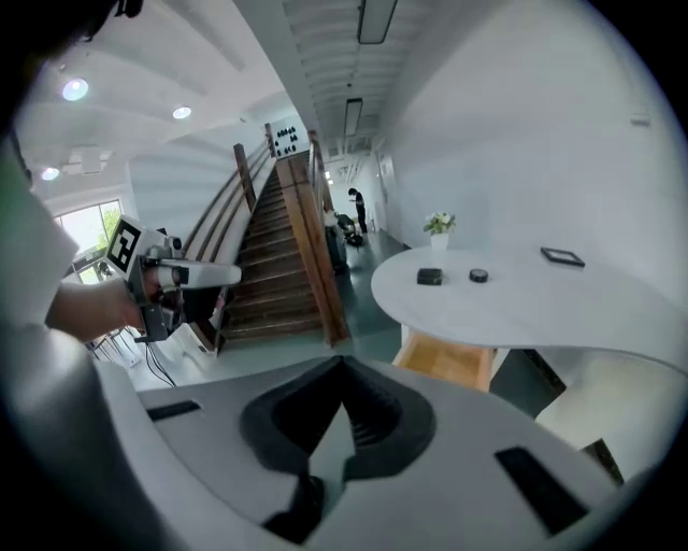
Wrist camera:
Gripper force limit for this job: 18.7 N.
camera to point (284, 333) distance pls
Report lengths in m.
around 1.4 m
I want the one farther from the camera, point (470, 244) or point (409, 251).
point (470, 244)
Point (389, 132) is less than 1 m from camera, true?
no
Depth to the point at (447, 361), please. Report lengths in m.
around 0.4 m
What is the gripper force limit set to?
18.7 N
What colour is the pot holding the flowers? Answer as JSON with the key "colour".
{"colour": "white"}
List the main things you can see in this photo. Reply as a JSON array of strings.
["staircase", "white table", "potted plant with flowers", "small dark box", "small round black object", "dark-framed flat object", "person in the background", "ceiling lights", "window", "hand-held device with a black-and-white marker"]
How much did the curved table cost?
The photo can't tell me what the table cost.
